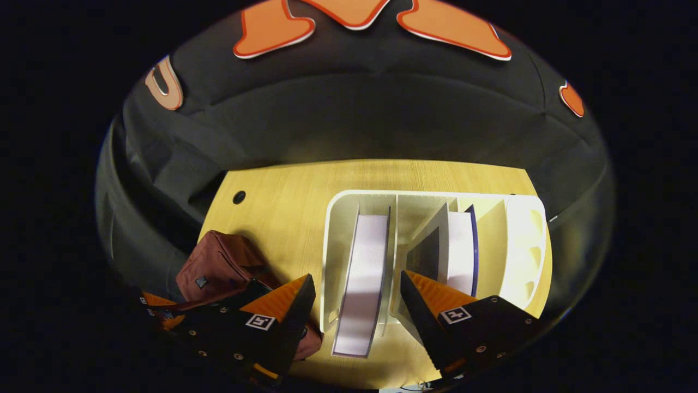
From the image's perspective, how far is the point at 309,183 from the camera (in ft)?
1.47

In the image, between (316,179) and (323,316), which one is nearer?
(323,316)

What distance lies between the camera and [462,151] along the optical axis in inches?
12.80

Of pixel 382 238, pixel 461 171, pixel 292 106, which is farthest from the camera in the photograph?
pixel 461 171

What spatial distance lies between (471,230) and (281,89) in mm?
315

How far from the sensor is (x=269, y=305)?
0.09 metres

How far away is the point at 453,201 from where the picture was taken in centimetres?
20.4

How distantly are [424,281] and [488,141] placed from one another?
349mm

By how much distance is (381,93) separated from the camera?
0.668ft

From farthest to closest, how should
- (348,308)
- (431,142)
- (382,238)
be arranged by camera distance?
(431,142)
(382,238)
(348,308)

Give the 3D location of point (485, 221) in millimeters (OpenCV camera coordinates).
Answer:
(216, 37, 218)

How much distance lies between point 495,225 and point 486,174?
0.980 feet

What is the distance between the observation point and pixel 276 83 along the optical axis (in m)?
0.18

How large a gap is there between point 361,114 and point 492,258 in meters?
0.33

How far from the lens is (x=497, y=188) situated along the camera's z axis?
0.36 meters

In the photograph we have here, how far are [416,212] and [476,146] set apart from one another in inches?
9.57

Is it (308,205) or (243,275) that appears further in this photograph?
(308,205)

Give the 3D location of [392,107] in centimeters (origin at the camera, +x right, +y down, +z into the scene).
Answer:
(6.7, -16.6, 23.1)

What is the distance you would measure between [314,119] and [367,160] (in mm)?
224

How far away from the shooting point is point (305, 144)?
36.1 cm

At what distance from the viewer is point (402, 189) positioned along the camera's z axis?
1.338ft

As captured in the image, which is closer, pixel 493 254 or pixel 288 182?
pixel 493 254

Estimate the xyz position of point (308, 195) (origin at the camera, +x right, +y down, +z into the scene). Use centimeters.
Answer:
(-10.4, -1.9, 43.1)
